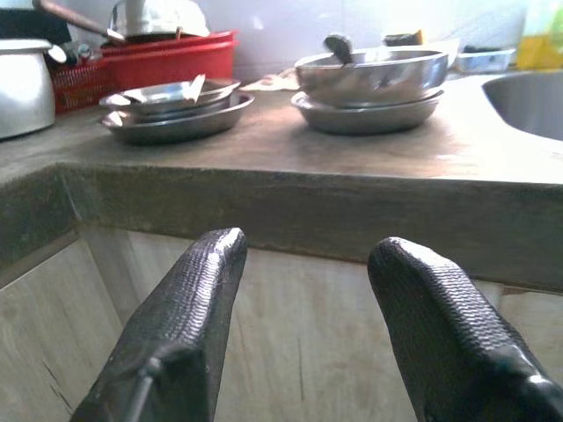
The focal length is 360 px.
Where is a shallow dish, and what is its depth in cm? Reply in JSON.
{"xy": [372, 120], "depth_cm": 33.2}
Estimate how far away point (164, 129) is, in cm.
37.7
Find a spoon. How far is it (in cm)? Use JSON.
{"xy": [337, 43], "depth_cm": 29.3}
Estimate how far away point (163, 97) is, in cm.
46.8
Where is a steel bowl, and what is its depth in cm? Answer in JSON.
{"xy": [385, 75], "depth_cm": 30.6}
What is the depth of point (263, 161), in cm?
31.5
